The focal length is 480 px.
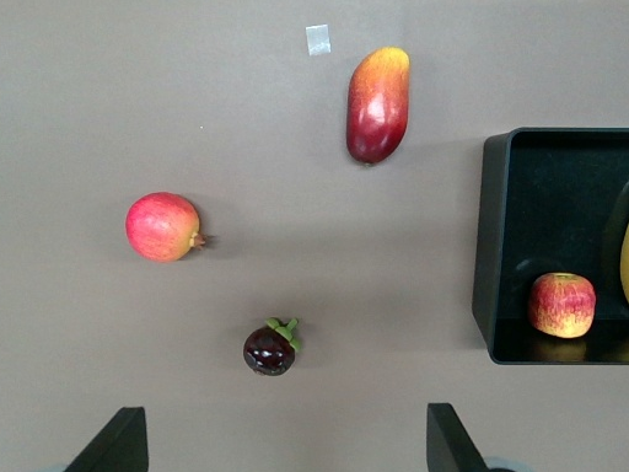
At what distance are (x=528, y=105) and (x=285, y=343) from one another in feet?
1.27

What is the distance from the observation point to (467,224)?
55.9 centimetres

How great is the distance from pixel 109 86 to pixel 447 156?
0.39 m

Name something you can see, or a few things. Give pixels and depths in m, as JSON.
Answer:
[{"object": "box", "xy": [490, 245], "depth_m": 0.499}, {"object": "apple", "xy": [562, 302], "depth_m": 0.519}]

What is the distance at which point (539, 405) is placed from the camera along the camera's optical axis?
60.8cm

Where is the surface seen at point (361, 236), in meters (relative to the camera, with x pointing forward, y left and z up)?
(0.565, -0.056, -0.001)

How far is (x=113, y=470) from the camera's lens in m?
0.13

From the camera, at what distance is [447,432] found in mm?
129

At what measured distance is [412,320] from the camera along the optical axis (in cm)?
58.7

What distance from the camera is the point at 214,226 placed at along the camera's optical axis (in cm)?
56.8

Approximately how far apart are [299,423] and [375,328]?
0.17m

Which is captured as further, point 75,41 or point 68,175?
point 68,175

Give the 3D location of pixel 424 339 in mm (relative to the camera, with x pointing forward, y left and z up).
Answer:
(593, -138, -130)

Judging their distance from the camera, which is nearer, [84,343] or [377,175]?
[377,175]

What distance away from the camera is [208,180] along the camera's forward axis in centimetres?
55.6

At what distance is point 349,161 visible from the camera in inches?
21.46

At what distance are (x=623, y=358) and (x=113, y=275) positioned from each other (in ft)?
1.91

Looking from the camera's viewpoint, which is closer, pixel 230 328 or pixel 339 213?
pixel 339 213
